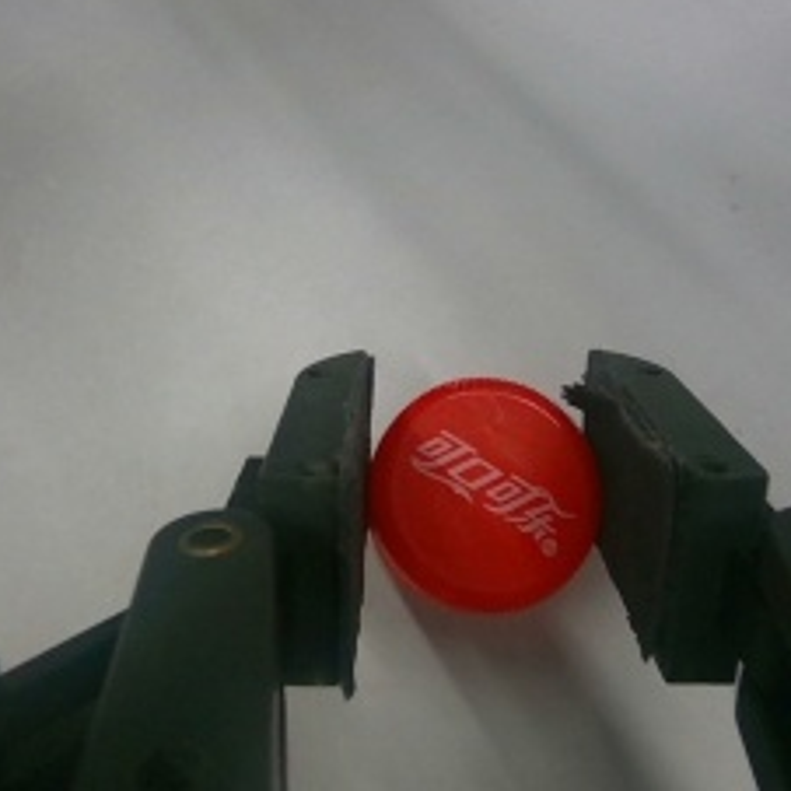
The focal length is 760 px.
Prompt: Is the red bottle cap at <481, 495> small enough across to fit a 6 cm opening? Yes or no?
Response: yes

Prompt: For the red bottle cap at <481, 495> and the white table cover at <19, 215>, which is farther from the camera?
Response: the white table cover

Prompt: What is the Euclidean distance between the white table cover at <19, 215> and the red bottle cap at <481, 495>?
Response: 5 in

